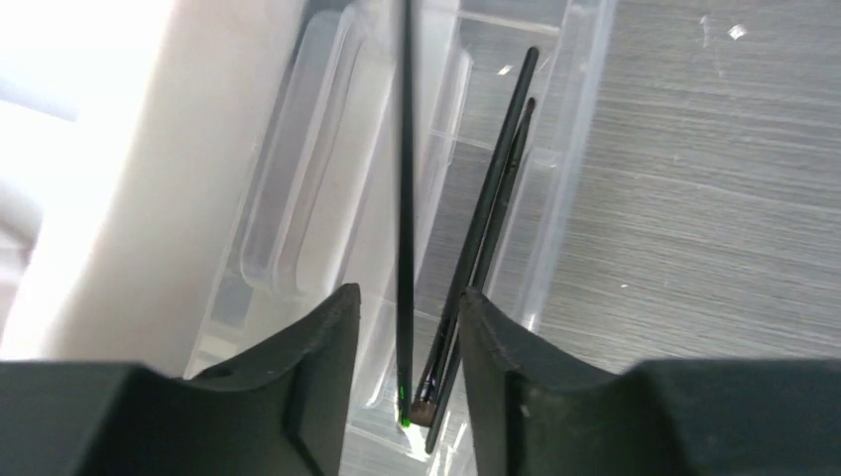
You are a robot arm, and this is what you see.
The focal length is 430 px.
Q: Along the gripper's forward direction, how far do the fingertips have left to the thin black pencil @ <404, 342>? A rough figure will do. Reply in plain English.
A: Along the gripper's pointing direction, the thin black pencil @ <404, 342> lies ahead of the fingertips by 38 millimetres.
